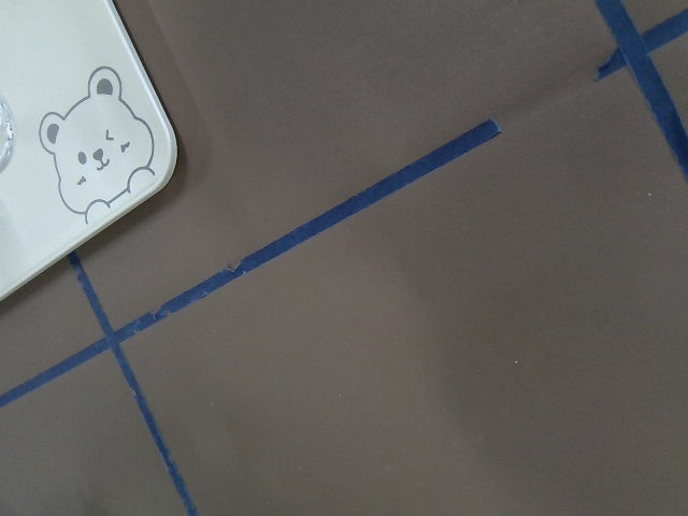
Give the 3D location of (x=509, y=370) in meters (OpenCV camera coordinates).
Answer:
(0.094, 0.066, 0.287)

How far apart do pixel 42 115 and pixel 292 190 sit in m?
0.223

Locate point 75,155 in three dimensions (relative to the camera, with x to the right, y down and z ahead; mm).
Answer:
(-205, -77, 378)

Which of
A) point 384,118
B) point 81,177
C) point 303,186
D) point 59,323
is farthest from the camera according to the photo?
point 59,323

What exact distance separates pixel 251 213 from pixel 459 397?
6.98 inches

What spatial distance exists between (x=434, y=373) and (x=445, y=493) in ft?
0.255

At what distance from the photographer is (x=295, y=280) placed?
32.8cm

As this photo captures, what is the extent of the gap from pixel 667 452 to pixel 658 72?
0.643ft

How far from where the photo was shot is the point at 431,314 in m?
0.298

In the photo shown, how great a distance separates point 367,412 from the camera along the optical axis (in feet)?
1.056

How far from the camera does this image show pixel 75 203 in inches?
15.14

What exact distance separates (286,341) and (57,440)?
0.252m

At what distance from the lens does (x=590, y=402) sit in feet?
0.896

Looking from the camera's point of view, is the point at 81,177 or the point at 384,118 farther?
the point at 81,177

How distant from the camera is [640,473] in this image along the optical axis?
0.882 ft

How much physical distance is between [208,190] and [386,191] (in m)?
0.127

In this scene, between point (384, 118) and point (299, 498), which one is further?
point (299, 498)

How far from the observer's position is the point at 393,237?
0.984ft

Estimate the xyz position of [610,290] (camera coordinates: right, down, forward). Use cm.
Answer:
(14.0, 1.8, 26.2)

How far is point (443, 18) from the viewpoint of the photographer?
0.274 metres

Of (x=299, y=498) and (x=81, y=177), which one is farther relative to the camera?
(x=81, y=177)

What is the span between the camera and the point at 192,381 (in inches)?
14.53

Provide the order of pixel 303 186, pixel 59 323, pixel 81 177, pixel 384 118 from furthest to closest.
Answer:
pixel 59 323 → pixel 81 177 → pixel 303 186 → pixel 384 118
